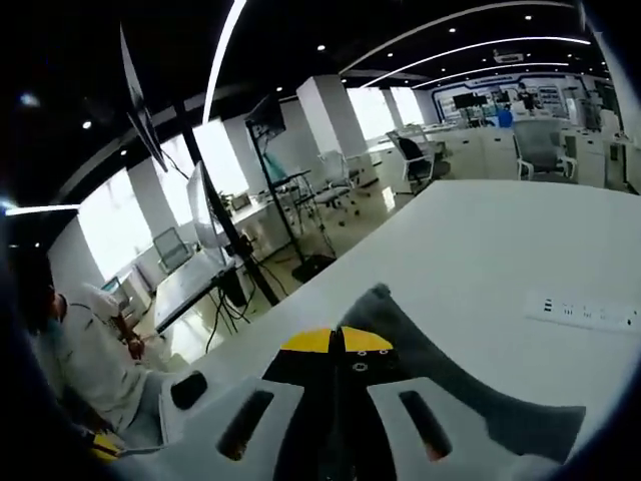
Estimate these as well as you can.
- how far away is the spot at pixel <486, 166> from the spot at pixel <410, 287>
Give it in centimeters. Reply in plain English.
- ~227 cm
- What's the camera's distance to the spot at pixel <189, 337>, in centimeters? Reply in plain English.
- Roughly 168 cm.
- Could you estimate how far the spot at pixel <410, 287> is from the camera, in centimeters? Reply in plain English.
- Close to 36 cm.
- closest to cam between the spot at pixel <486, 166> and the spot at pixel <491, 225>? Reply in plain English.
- That would be the spot at pixel <491, 225>.
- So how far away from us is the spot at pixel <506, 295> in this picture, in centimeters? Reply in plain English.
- Maybe 24 cm.
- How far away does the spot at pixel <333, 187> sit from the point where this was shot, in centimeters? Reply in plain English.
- Looks like 310 cm.
